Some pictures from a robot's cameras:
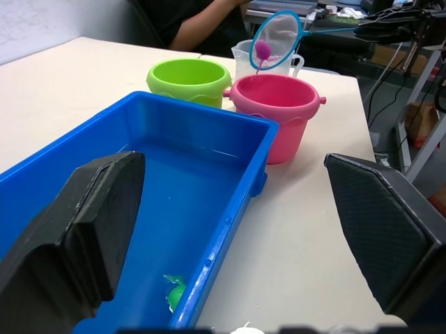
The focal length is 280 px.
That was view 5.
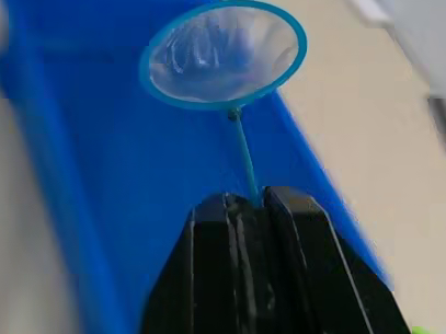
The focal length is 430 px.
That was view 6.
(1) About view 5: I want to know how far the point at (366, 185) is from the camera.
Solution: 7.5 cm
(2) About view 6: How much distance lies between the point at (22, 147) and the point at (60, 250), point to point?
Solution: 7.0 cm
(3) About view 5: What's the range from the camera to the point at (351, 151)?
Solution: 38.8 cm
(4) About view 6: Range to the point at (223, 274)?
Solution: 6.1 cm
